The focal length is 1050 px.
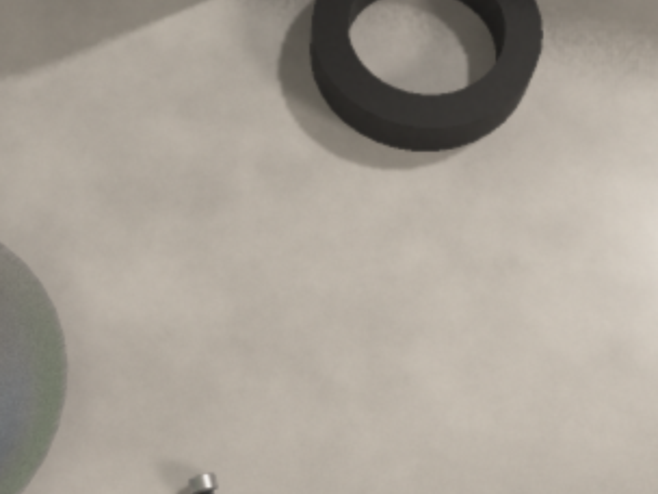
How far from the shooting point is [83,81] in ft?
1.721

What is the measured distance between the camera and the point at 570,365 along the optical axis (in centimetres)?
48.1

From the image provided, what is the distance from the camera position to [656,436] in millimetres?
471

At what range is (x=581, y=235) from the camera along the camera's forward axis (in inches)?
19.92

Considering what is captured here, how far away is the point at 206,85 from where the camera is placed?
527mm

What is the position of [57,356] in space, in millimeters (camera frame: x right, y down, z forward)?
(-118, 47, 448)

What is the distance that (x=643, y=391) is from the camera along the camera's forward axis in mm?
478

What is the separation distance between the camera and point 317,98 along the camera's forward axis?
1.730 feet

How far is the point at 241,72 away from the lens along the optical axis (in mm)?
531

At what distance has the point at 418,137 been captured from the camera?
1.658 feet
